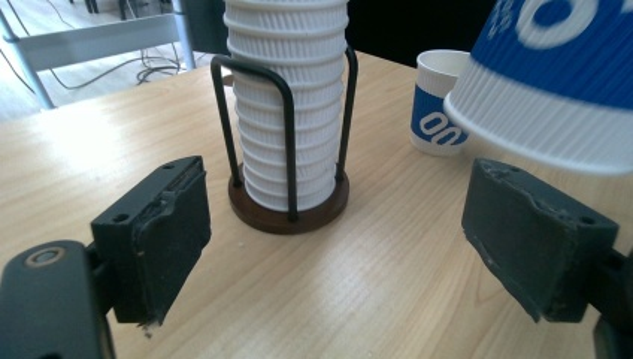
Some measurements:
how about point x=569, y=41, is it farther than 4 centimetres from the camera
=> yep
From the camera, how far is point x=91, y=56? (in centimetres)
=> 158 centimetres
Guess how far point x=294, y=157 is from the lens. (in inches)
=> 9 inches
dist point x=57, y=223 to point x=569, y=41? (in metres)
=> 0.34 metres
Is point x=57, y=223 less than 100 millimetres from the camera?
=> nope
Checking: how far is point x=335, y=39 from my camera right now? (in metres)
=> 0.20 metres
